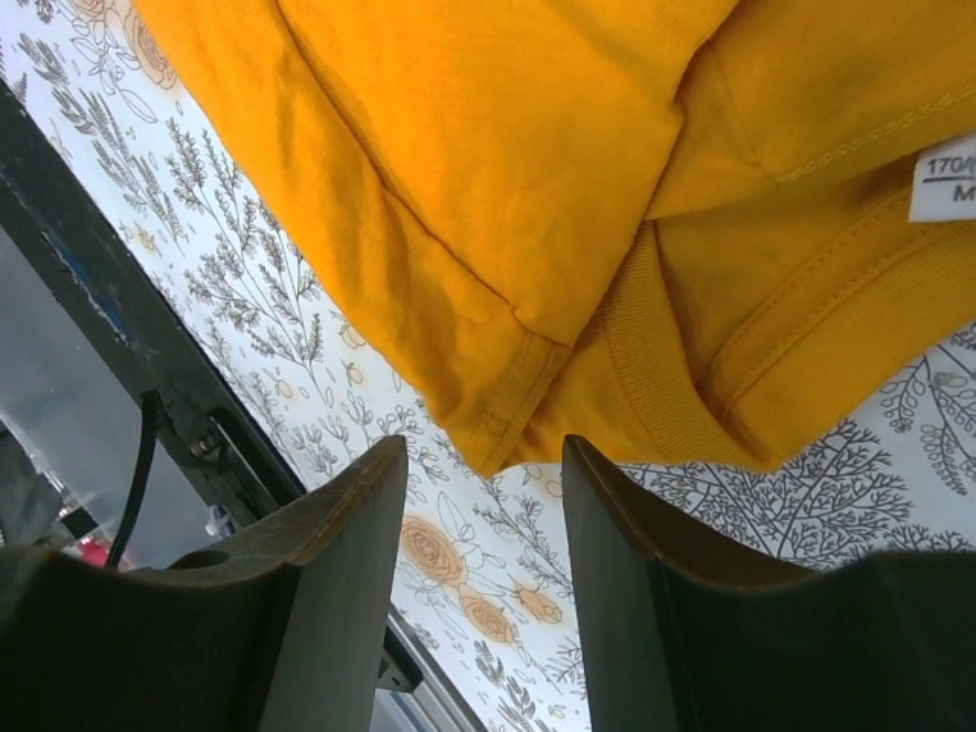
### Horizontally, relative to the small white tag, is the cloth at 438,148 left or right in the picture?
left

### In this wrist-camera image, is the small white tag farther from the camera than the cloth at 438,148 or closer to it?
closer

